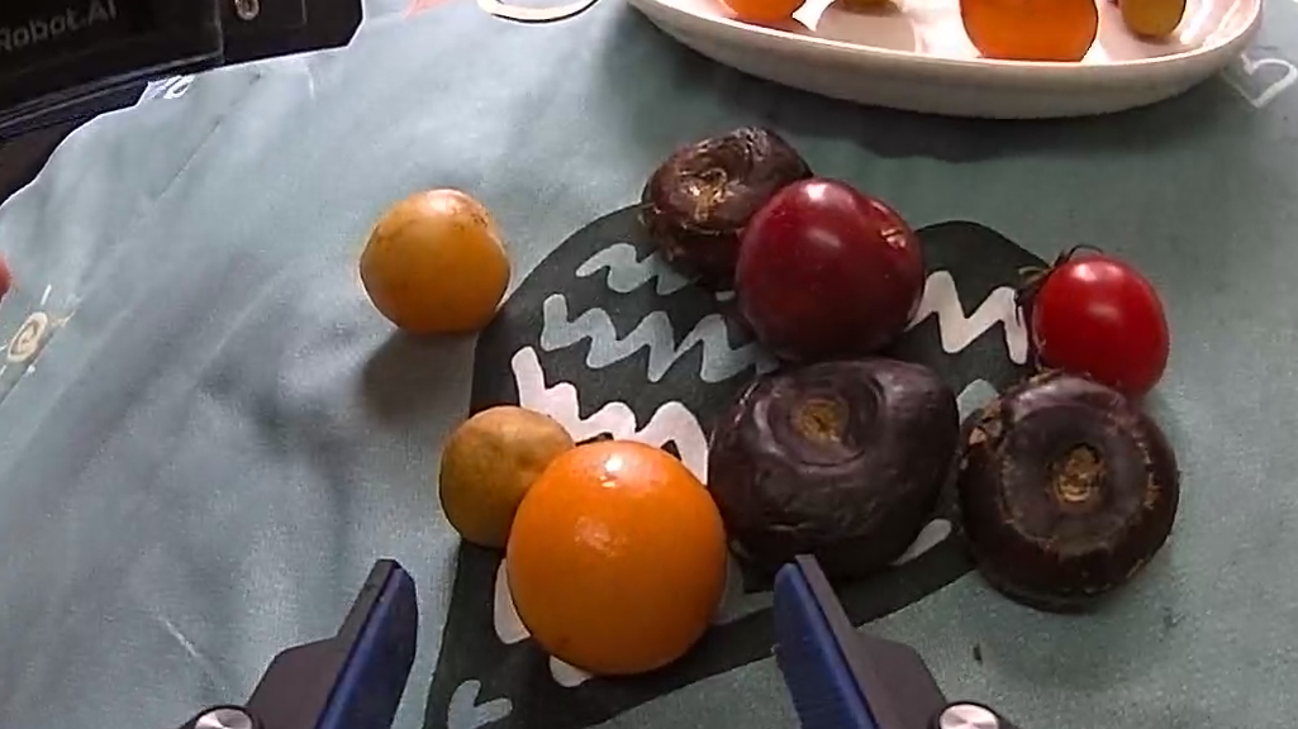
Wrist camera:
the dark red fruit @ column 825, row 268 distance to camera	15 centimeters.
more remote of the yellow fruit @ column 433, row 258 and the red tomato @ column 1101, row 306	The yellow fruit.
true width of the yellow fruit @ column 433, row 258	4 centimeters.
camera-nearest of the small yellow citrus @ column 499, row 473 and the white oval plate @ column 926, row 79	The small yellow citrus.
